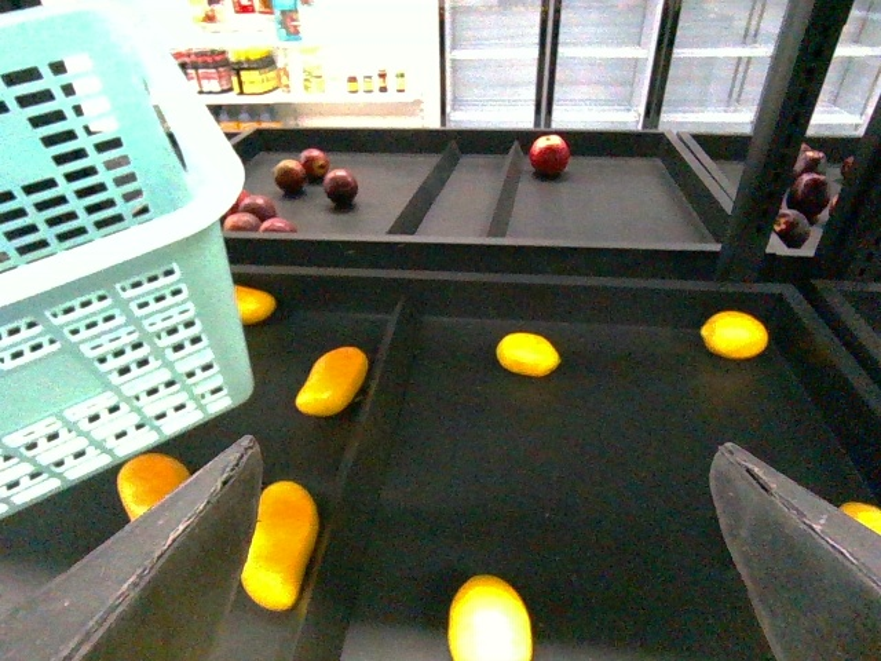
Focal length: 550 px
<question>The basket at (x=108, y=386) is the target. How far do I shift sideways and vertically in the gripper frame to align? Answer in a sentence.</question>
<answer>The alignment correction needed for the basket at (x=108, y=386) in the tool frame is 0.185 m to the left and 0.097 m down.</answer>
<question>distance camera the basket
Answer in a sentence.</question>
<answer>From the viewpoint of this photo, the basket is 0.288 m away.</answer>
